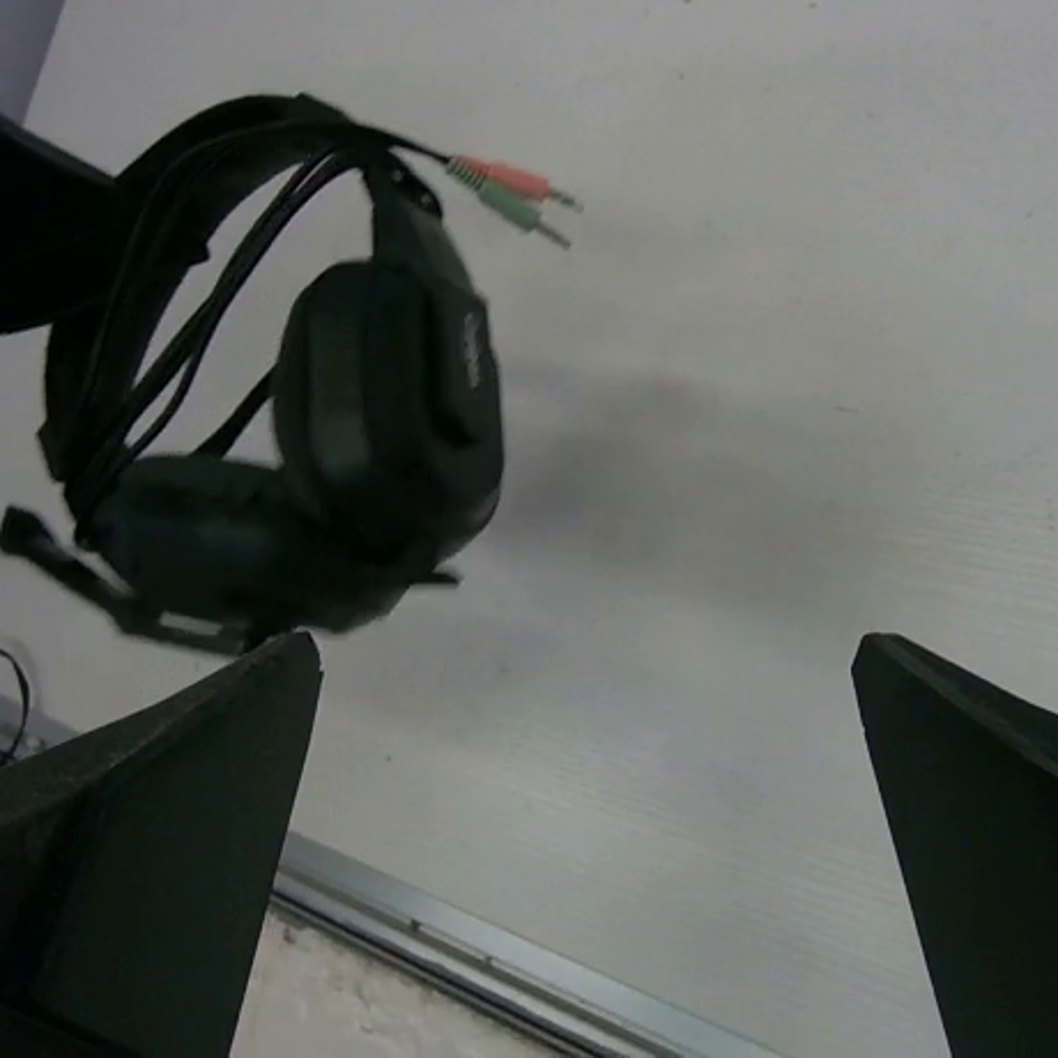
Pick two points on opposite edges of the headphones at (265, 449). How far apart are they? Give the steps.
Actual size ≈ 16.7 cm
Endpoints: (215, 649), (349, 119)
Size in the image = √((349 − 215)² + (649 − 119)²) = 547 px
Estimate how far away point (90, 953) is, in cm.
8.3
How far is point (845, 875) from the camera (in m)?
0.37
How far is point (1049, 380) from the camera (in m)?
0.37
